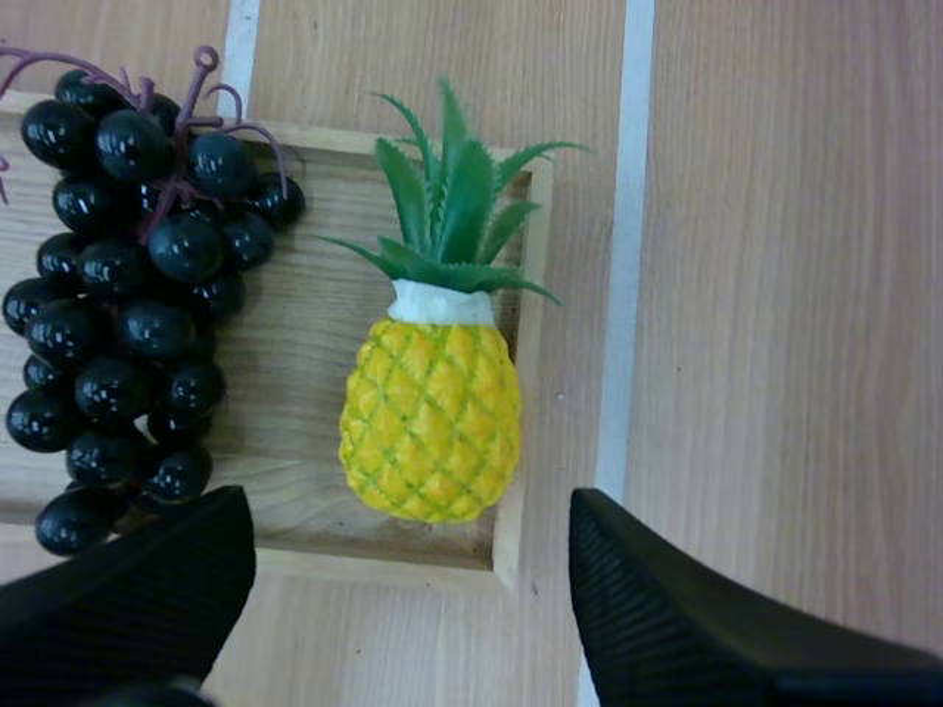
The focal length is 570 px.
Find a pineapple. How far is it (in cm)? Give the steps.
Location: (430, 419)
Endpoints: (384, 511), (472, 135)
Size in pixels = √((472 − 384)² + (511 − 135)²) = 386 px
Real size ≈ 10.7 cm
Depth = focal length × real size / size in pixels = 570 × 10.7 / 386 = 15.8 cm
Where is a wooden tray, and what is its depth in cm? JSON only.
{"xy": [286, 354], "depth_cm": 21.6}
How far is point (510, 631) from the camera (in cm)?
22.2
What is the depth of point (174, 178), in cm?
19.0
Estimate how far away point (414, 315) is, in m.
0.168
